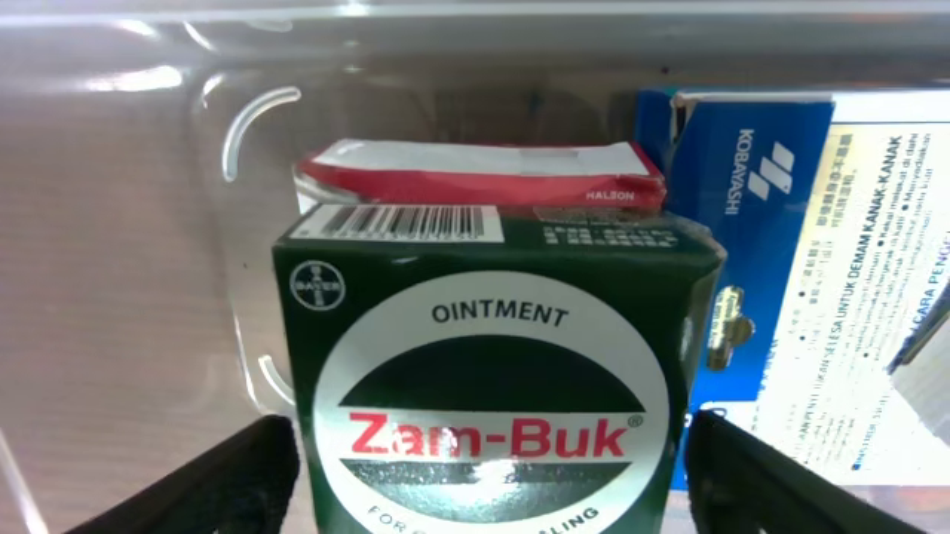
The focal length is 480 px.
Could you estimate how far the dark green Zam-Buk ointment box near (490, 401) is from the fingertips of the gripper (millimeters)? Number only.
24
